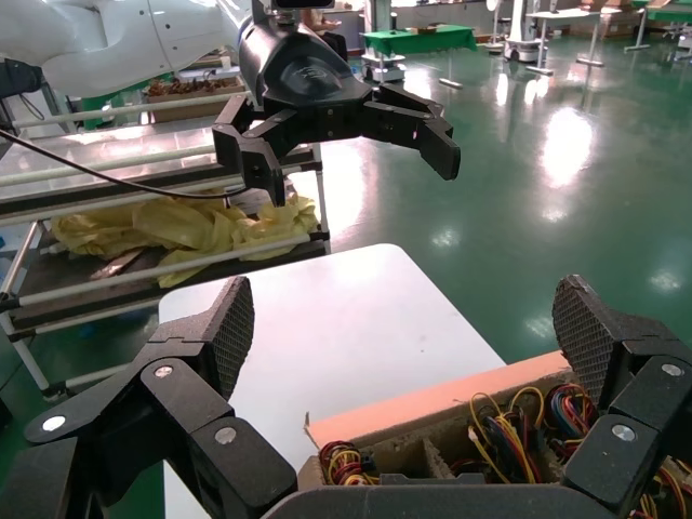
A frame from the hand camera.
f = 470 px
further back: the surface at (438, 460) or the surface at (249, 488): the surface at (438, 460)
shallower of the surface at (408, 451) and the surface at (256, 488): the surface at (256, 488)
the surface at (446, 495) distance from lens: 6.2 centimetres
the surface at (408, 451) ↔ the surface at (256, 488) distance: 37.4 centimetres
